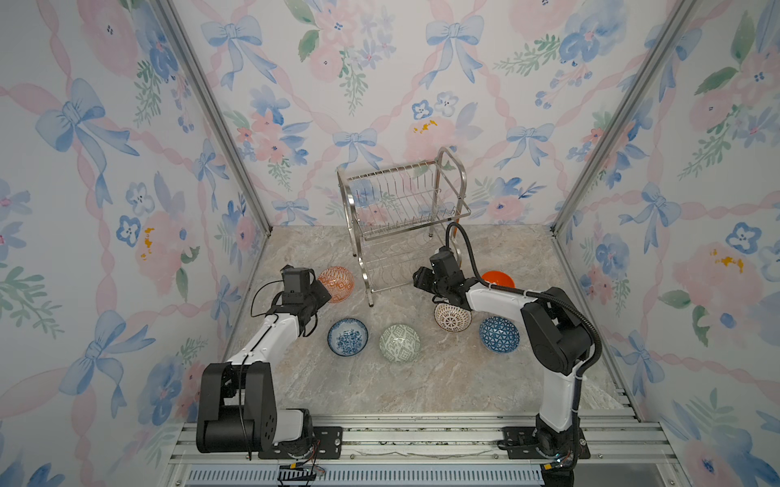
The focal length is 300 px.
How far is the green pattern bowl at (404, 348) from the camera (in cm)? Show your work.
Opposite edges: (404, 328), (404, 367)
Physical size ≈ 11.1 cm
Size in pixels = 367 − 328 = 39 px
Distance = focal length × physical size / size in pixels = 300 × 11.1 / 39 = 85.4 cm
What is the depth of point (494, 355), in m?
0.898
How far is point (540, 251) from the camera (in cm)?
115.1
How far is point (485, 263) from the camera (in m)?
1.124
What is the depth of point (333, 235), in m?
1.204
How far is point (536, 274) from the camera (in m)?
1.086
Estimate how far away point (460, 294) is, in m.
0.727
